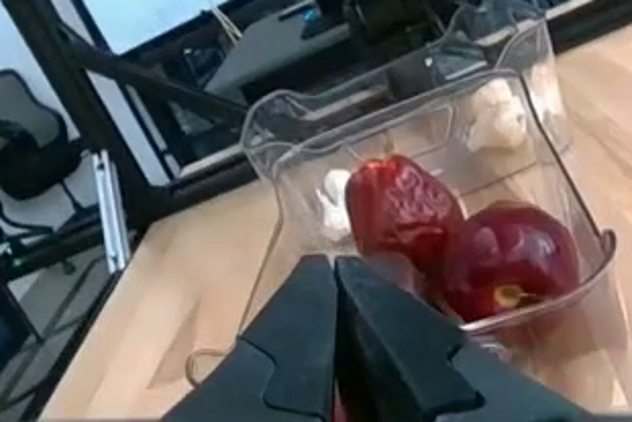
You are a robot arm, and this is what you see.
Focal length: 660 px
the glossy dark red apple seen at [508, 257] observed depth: 31.7 centimetres.
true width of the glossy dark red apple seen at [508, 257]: 6.6 centimetres.
